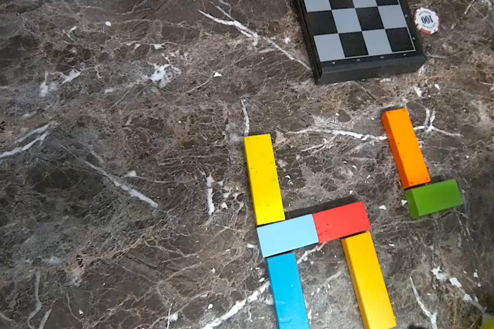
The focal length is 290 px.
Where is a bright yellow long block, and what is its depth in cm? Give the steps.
Location: (358, 245)
Edges: (353, 287), (383, 279)
Apparent size = √((383 − 353)² + (287 − 279)²) = 31 px
True size ≈ 3.3 cm
Distance from the camera = focal length × true size ÷ apparent size = 290 × 3.3 ÷ 31 = 30.9 cm
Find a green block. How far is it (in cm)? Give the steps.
Location: (434, 197)
Edges: (407, 204), (459, 190)
Apparent size = √((459 − 407)² + (204 − 190)²) = 54 px
True size ≈ 6.5 cm
Distance from the camera = focal length × true size ÷ apparent size = 290 × 6.5 ÷ 54 = 34.9 cm
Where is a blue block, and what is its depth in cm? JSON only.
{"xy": [284, 275], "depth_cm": 28.3}
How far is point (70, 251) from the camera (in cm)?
27.1
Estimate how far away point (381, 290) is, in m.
0.294
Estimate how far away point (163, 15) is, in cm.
34.8
